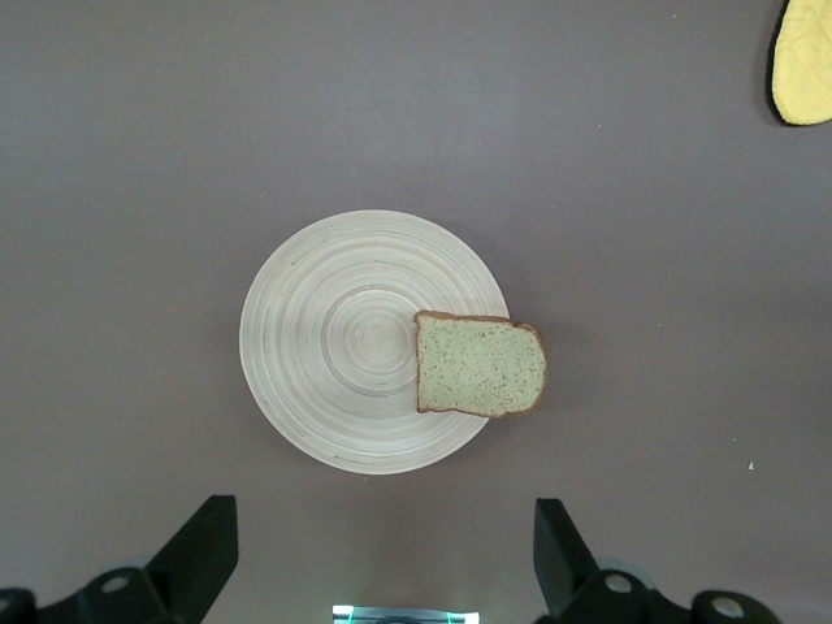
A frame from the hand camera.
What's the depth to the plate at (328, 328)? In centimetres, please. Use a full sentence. From the lens, the plate at (328, 328) is about 57.1 cm away.
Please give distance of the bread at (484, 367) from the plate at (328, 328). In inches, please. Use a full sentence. distance from the bread at (484, 367) to the plate at (328, 328) is roughly 7.1 in
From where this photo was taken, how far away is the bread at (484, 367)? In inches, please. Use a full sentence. In this image, the depth of the bread at (484, 367) is roughly 21.1 in.
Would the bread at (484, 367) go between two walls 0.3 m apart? yes
